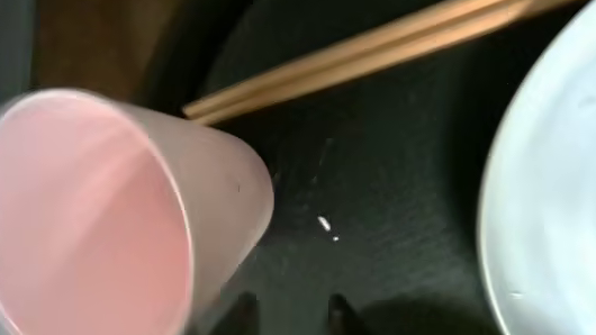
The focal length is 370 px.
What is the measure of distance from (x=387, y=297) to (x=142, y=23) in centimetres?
17.5

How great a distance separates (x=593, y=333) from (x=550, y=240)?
0.038 metres

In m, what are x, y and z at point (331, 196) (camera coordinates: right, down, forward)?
(0.014, 0.013, 0.160)

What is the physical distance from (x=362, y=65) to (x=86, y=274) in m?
0.126

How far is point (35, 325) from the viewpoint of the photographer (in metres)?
0.100

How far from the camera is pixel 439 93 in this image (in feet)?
0.476

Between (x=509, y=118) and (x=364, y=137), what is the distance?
0.174 feet

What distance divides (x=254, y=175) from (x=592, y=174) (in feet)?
0.397

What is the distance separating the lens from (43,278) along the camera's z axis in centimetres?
10.6

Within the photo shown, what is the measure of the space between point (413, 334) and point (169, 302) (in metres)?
0.105

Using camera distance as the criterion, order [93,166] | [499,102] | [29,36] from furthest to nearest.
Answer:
1. [29,36]
2. [499,102]
3. [93,166]

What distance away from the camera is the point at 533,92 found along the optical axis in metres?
0.123

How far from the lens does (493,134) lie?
0.462 feet

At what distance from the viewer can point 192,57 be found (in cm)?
17.2

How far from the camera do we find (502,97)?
0.456 feet

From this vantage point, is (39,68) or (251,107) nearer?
(251,107)

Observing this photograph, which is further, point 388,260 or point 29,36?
point 29,36

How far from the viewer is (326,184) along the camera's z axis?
16.0 cm

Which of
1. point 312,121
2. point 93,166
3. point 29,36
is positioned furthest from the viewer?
point 29,36

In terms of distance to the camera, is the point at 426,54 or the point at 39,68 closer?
the point at 426,54

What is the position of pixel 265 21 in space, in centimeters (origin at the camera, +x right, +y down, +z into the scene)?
(-1.4, -6.4, 16.1)

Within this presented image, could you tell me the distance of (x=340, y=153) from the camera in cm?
15.8

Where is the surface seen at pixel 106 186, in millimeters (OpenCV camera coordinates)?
(-65, 6, 121)
